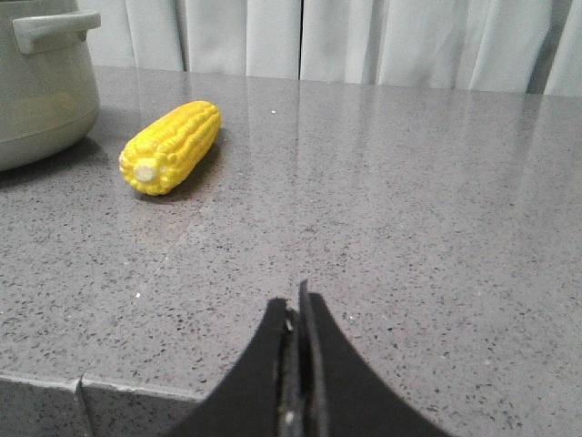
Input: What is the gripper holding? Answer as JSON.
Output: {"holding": null}
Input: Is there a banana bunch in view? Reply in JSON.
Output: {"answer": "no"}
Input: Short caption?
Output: Toy corn on a speckled countertop
Input: Tell me whether the pot at pixel (41, 86) sits left of the fingers. (yes/no)
Output: Yes
Input: What is the forward (approach-axis) distance from the jaw tips to the pot at pixel (41, 86)?
Output: About 26.3 cm
